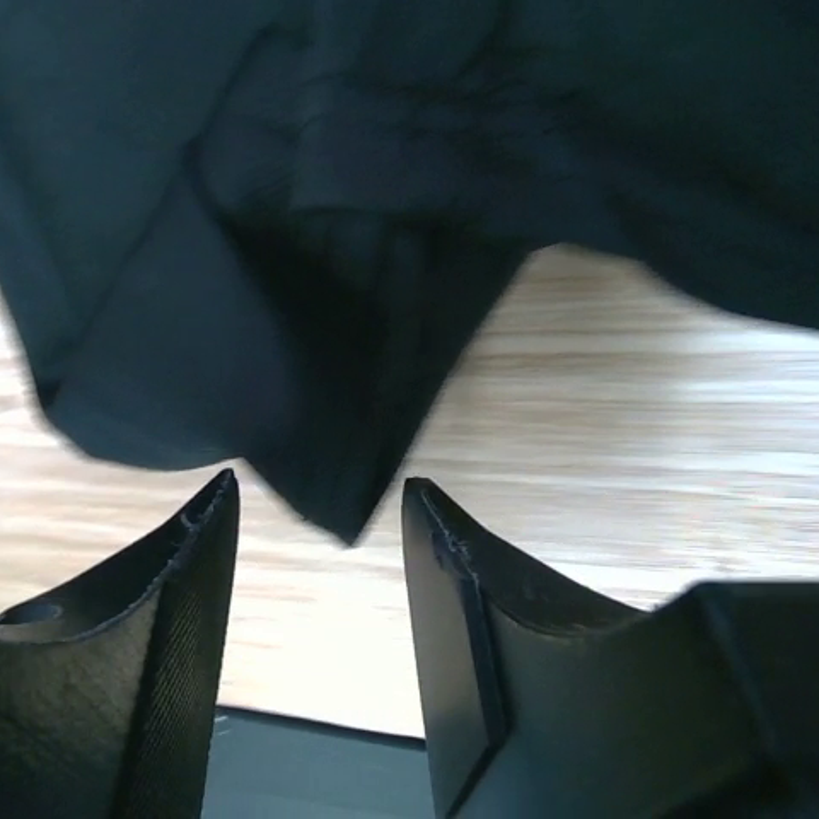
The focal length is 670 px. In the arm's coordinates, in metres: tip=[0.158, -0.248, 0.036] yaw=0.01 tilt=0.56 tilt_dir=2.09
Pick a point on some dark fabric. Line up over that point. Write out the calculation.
Dark fabric: at (256, 214)
Going straight down, the gripper lands at: (346, 460)
Error right in the picture ~ -0.022 m
Error up in the picture ~ 0.057 m
Picture right, in the arm's axes = (cos(yaw), sin(yaw)) = (cos(0.01), sin(0.01)) = (1.000, 0.010)
Picture up, in the arm's axes = (-sin(yaw), cos(yaw)) = (-0.010, 1.000)
Move = error right * picture right + error up * picture up = -0.022 * (1.000, 0.010) + 0.057 * (-0.010, 1.000) = (-0.023, 0.057) m
New position = tip + move = (0.158, -0.248) + (-0.023, 0.057) = (0.135, -0.191) m
Length of the move = sqrt((-0.023)**2 + 0.057**2) = 0.061 m
Lined up to begin with (within 0.02 m)? 0.061 >= 0.02, so no
